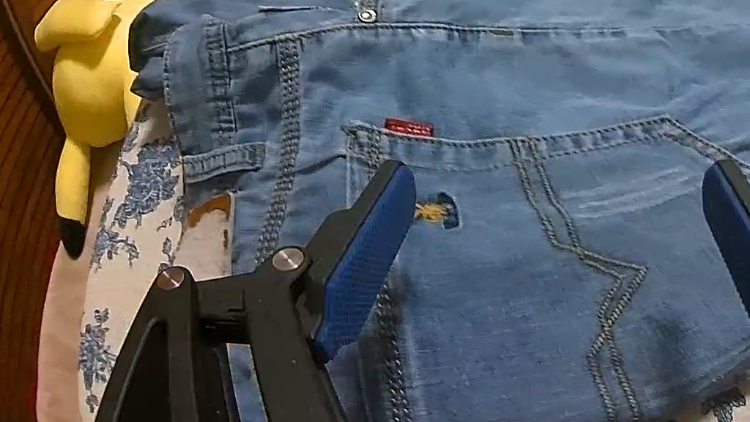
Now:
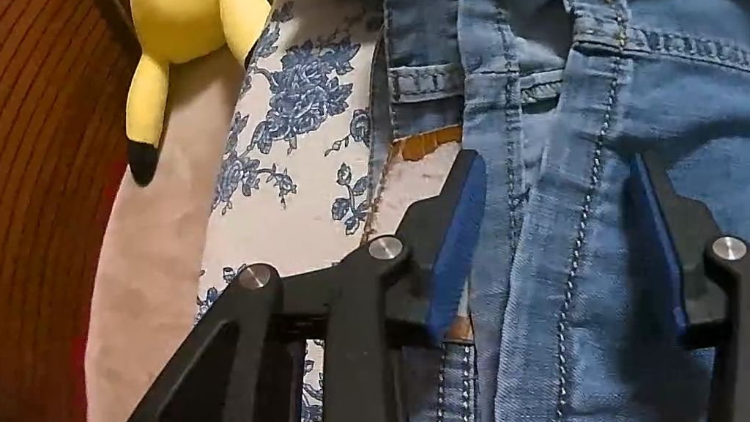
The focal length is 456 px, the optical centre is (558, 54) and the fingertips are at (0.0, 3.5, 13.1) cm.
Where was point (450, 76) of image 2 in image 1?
[213, 160]
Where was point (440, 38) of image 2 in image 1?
[206, 132]
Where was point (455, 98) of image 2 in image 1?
[218, 176]
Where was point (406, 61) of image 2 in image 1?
[189, 152]
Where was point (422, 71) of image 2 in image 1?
[197, 158]
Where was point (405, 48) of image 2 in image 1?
[187, 142]
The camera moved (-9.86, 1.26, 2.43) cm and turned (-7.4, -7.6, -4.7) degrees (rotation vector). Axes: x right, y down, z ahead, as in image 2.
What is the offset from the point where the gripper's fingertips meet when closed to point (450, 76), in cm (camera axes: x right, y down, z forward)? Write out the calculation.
Same point in image 1: (213, 160)
Lens distortion: too large to triangulate
Depth by eye: about 14.7 cm
Right of the camera = (x - centre x) * depth / focal length = (450 - 558) * 14.7 / 456 = -3.5 cm
Down from the camera = (y - centre y) * depth / focal length = (76 - 54) * 14.7 / 456 = 0.7 cm
From the fingertips = (right, down, depth) - fingertips = (-3.5, 0.7, 14.7) - (0.0, 3.5, 13.1) = (-3.5, -2.8, 1.6) cm
Between the fingers? no
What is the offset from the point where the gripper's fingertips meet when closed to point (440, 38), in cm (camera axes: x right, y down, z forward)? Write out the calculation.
Same point in image 1: (206, 132)
Lens distortion: too large to triangulate
Depth by eye: about 14.8 cm
Right of the camera = (x - centre x) * depth / focal length = (440 - 558) * 14.8 / 456 = -3.8 cm
Down from the camera = (y - centre y) * depth / focal length = (38 - 54) * 14.8 / 456 = -0.5 cm
From the fingertips = (right, down, depth) - fingertips = (-3.8, -0.5, 14.8) - (0.0, 3.5, 13.1) = (-3.8, -4.0, 1.7) cm
Between the fingers? no
